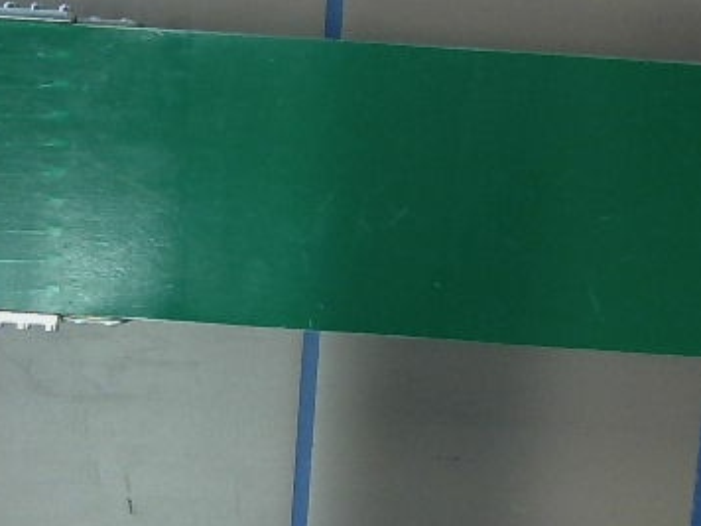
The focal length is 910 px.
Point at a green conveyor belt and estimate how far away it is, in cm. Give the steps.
Location: (585, 201)
Edges: (412, 335), (430, 48)
Apparent size = sqrt((430 - 412)**2 + (335 - 48)**2) = 288 px
Physical size ~ 14.6 cm
Depth = focal length * physical size / apparent size = 910 * 14.6 / 288 = 46.1 cm
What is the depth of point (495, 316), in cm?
47.0
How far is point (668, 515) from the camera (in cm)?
54.7
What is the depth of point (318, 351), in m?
0.544
